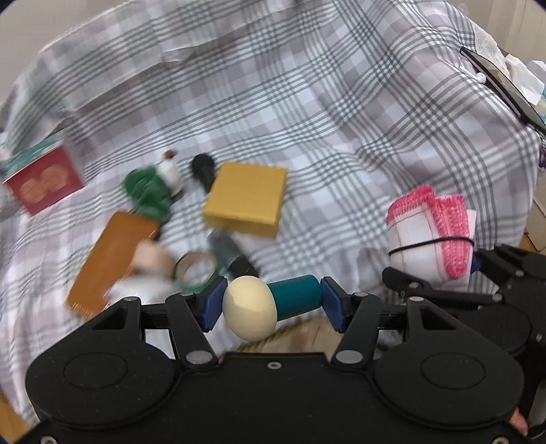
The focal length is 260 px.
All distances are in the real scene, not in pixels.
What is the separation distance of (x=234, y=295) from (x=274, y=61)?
39.8 centimetres

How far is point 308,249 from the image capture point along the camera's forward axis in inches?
11.02

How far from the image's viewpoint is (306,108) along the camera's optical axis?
39.8cm

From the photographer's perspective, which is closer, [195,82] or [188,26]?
[188,26]

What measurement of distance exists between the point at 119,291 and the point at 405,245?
251 millimetres

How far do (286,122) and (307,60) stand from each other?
0.124 m

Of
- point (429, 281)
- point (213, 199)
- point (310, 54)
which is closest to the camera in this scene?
point (429, 281)

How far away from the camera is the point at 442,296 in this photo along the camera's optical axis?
129mm

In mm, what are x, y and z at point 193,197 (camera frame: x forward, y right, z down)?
(326, -110, -35)

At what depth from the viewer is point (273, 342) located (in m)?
0.231

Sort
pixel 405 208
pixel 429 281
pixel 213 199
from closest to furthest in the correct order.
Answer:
pixel 429 281 → pixel 405 208 → pixel 213 199

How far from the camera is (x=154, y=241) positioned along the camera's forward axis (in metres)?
0.286

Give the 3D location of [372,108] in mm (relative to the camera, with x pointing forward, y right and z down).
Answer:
(326, 139, -166)

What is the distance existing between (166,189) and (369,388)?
0.988 ft

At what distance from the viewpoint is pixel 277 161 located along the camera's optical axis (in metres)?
0.364

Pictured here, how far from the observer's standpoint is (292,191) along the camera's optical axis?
330 mm

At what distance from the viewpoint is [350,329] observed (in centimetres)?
7.5

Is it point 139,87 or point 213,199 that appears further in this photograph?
point 139,87

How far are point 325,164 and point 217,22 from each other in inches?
11.06

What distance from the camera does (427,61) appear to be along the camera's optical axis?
0.225 metres

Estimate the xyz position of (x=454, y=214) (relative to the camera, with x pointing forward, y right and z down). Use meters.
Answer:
(0.161, 0.136, -0.006)

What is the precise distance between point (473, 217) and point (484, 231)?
0.464 ft
